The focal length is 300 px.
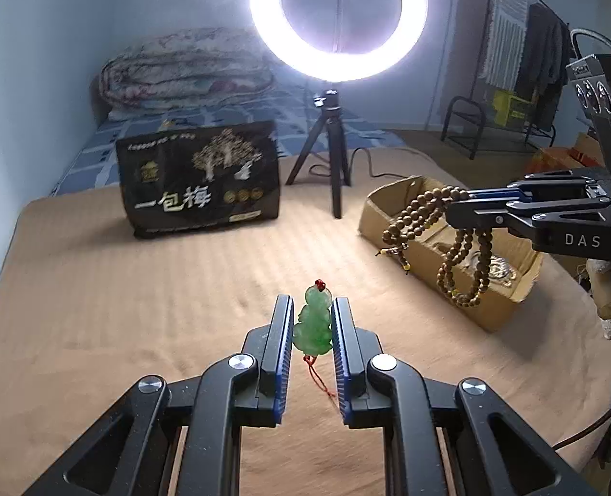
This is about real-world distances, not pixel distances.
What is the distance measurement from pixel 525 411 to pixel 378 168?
56.1 centimetres

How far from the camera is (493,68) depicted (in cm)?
144.5

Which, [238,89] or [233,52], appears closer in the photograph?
[233,52]

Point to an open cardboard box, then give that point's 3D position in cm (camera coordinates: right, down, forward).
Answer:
(497, 312), at (22.5, 7.9, 29.1)

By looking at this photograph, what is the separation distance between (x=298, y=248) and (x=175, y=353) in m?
0.217

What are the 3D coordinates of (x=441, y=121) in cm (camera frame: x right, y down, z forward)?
(112.0, -103.2, 209.9)

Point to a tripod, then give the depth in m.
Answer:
(338, 153), 0.456 m

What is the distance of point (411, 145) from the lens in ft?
5.837

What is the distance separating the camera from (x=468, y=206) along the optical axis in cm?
16.7

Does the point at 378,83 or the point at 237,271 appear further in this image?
the point at 378,83

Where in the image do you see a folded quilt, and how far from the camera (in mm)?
[184,69], 885 mm

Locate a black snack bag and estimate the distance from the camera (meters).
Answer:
(201, 187), 0.397 meters

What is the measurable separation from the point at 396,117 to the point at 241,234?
1954mm

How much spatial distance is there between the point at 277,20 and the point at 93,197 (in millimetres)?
454

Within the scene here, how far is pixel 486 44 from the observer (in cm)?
132.3

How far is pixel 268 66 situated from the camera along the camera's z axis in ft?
3.286

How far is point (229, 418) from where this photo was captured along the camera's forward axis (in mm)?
60

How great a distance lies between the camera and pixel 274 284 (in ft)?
1.169

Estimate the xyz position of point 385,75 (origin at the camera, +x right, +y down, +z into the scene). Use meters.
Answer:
(0.542, -1.157, 1.704)

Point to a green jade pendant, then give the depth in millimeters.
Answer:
(315, 325), 114 millimeters

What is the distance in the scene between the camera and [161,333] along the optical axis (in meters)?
0.284
